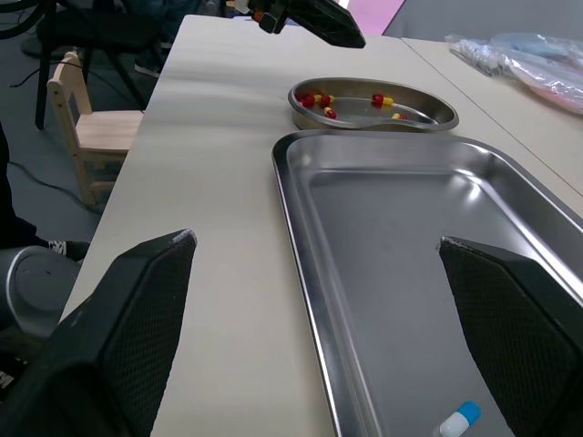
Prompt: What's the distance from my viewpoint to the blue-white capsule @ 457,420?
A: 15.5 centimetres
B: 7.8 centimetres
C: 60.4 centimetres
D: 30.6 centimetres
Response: A: 15.5 centimetres

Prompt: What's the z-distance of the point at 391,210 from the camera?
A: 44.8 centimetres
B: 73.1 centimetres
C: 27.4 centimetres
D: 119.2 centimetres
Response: C: 27.4 centimetres

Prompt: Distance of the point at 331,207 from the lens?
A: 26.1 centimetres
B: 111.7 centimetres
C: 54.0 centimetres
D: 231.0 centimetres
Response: A: 26.1 centimetres

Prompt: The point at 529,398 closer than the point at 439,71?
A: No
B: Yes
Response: B: Yes

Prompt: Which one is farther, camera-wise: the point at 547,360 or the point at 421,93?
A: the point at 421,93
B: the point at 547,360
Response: A: the point at 421,93

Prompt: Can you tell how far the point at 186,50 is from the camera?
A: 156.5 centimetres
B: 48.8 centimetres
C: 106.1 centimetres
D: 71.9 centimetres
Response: B: 48.8 centimetres

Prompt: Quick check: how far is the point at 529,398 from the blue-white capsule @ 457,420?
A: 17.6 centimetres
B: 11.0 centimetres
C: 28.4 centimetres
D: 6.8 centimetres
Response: B: 11.0 centimetres

